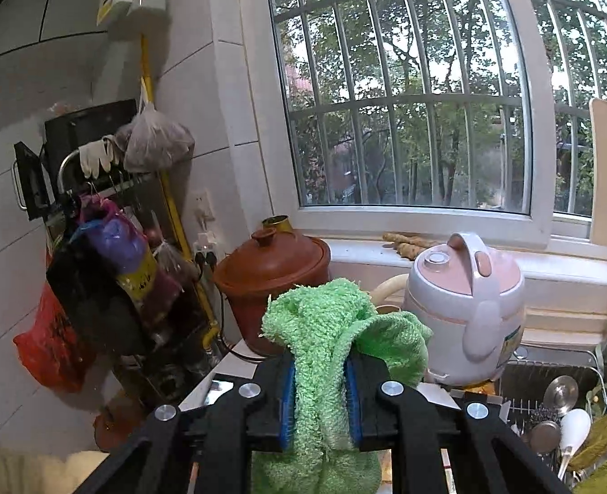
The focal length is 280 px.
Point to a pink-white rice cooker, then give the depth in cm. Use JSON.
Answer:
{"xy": [468, 313], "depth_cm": 29.9}

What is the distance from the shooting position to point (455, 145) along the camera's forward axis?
56.8cm

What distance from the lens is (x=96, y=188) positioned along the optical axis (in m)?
0.574

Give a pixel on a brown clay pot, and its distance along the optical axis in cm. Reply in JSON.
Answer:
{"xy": [270, 281], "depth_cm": 45.9}

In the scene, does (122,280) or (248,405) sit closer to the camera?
(248,405)

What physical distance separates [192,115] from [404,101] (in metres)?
0.542

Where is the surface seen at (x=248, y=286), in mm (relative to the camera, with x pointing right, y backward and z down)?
(-92, -458, 66)

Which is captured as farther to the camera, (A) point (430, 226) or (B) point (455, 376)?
(A) point (430, 226)

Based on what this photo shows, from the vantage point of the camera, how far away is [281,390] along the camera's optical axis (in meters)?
0.077

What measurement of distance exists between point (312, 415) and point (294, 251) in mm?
424

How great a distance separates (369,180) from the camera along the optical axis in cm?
70.0

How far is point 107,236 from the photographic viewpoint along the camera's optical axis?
1.609ft

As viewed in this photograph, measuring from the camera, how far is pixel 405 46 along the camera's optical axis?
51.6 cm

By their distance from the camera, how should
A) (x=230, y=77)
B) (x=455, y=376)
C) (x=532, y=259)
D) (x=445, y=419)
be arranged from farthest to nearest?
(x=230, y=77) → (x=532, y=259) → (x=455, y=376) → (x=445, y=419)

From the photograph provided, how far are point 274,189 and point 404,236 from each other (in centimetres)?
37.5

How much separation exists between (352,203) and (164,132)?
1.792 ft

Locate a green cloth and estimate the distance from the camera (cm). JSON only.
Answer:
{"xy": [320, 453], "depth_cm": 7.5}

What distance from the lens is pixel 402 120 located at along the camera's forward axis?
1.986 feet

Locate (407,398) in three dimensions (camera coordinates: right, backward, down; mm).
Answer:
(29, -67, 43)

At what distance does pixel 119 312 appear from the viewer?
53.2 centimetres
